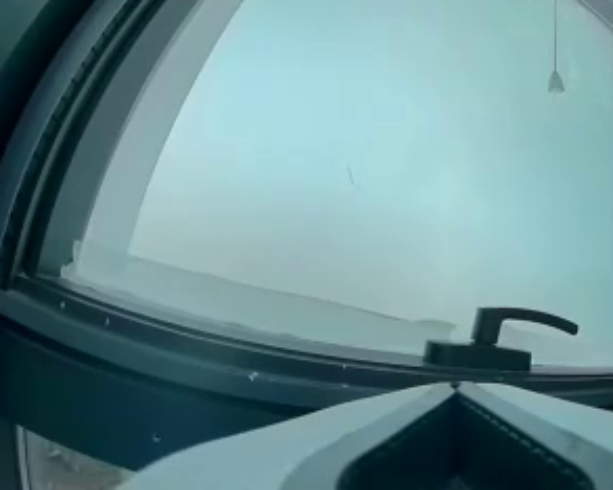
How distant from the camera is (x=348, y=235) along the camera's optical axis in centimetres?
30.0

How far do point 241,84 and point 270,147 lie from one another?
0.075m

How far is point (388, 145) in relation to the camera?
0.314 m

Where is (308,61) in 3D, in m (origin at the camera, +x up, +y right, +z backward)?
(0.192, -0.009, -0.321)

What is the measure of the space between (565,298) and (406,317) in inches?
8.82

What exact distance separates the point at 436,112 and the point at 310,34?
167 mm

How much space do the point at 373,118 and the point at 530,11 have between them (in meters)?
0.388

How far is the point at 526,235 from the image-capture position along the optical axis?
12.17 inches

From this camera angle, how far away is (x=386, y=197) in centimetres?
30.6

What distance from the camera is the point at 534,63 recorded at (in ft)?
1.136

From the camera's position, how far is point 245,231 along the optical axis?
0.297m

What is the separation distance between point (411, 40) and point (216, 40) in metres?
0.222

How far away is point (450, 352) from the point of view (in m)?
0.251

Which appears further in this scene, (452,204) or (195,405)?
(452,204)

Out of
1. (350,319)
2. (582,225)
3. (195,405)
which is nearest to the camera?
(195,405)

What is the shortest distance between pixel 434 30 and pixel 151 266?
0.411m

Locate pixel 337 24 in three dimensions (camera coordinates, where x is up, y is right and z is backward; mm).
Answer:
(253, 17, -330)

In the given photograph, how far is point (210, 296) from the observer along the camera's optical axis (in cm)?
28.9

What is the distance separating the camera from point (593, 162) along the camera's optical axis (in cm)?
33.2

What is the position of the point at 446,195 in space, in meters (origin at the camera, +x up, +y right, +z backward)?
(0.053, 0.144, -0.310)

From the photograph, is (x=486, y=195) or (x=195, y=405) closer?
(x=195, y=405)

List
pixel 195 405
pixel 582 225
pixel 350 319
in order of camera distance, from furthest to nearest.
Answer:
pixel 582 225
pixel 350 319
pixel 195 405

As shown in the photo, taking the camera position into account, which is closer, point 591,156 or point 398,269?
point 398,269
